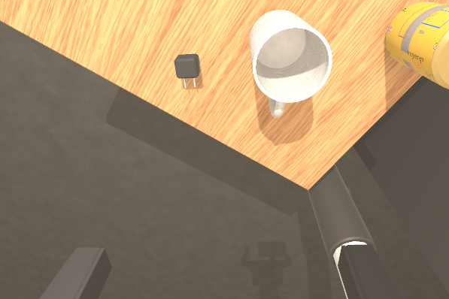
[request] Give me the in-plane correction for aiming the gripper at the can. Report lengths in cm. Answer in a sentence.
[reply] The lateral and vertical move bringing the gripper in line with the can is 18.9 cm right and 3.0 cm up.
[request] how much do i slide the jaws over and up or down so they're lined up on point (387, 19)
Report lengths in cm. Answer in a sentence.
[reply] In the plane at right angles to the fingers, the tool must move to align with point (387, 19) by 18.5 cm right and 3.6 cm up.
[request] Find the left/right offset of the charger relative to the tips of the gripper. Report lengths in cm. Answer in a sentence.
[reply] Laterally, the charger lies away from the gripper tips by 6.4 cm left.
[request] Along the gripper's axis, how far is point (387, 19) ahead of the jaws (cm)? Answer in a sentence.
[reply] Only counting the approach direction, point (387, 19) is forward of the fingertip plane by 31.7 cm.
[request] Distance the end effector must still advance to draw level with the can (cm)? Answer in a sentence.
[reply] To be level with the can, the gripper must still advance 21.1 cm.
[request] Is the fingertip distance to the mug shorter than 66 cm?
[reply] yes
